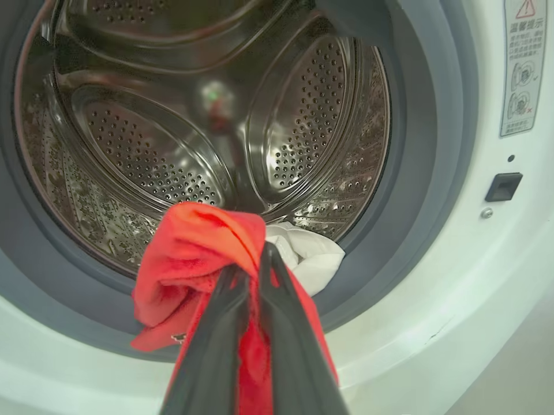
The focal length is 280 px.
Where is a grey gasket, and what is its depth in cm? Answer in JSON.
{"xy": [412, 172], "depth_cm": 18.8}
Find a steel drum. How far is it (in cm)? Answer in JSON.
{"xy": [154, 144], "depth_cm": 49.6}
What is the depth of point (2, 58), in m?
0.147
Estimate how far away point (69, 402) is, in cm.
23.3
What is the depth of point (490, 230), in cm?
20.7
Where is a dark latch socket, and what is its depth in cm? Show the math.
Position in the image: (504, 187)
Opposite edges: (496, 201), (510, 173)
Apparent size = √((510 - 496)² + (201 - 173)²) = 31 px
Physical size ≈ 2.2 cm
Distance = focal length · physical size / apparent size = 280 · 2.2 / 31 = 19.9 cm
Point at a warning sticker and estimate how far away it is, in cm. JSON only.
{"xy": [523, 70], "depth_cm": 14.6}
